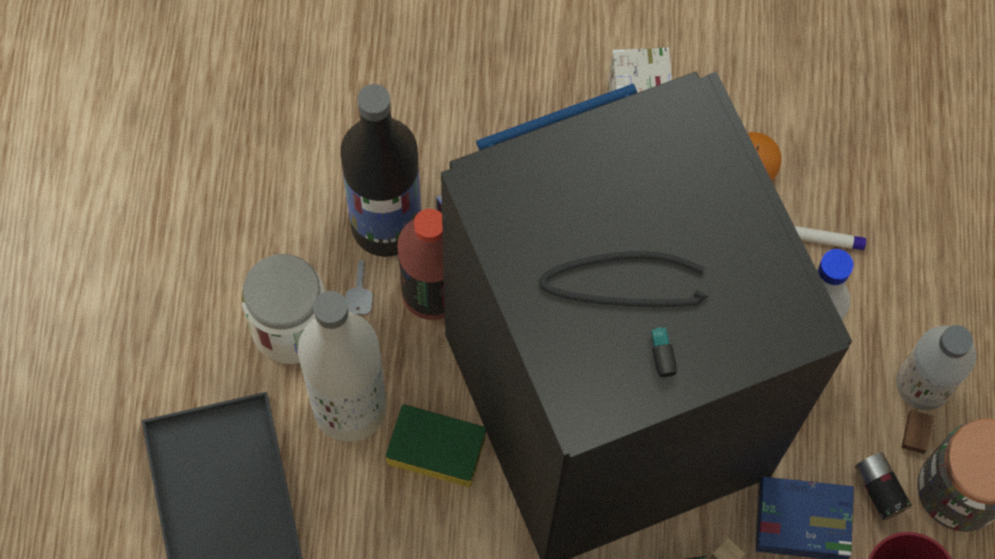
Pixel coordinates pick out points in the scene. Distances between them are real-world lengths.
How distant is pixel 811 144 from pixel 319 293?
1.896 feet

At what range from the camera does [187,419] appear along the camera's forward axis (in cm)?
190.8

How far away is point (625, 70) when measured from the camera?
6.486 ft

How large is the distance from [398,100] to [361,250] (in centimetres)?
18.1

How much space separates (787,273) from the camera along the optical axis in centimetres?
153.3

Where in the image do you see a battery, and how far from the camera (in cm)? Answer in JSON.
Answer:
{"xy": [882, 486], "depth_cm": 186.5}

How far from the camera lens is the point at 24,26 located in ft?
6.791

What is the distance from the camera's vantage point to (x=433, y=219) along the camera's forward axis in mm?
1792

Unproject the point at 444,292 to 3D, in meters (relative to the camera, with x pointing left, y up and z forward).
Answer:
(0.052, -0.013, 1.827)

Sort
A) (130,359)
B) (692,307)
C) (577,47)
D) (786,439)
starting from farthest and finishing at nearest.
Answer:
(577,47)
(130,359)
(786,439)
(692,307)

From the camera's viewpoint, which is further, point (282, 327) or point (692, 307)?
point (282, 327)

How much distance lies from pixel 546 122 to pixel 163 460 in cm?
55.6

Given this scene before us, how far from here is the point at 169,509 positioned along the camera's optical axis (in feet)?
6.148

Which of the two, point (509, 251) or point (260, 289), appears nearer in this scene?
point (509, 251)

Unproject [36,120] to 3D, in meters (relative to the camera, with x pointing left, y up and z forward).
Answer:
(0.503, 0.173, 2.029)

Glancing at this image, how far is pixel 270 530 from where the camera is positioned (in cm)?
186.8

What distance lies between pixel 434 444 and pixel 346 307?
0.931ft

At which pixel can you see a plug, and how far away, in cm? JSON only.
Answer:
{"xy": [663, 353], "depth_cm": 149.2}

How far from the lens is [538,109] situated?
2.044m
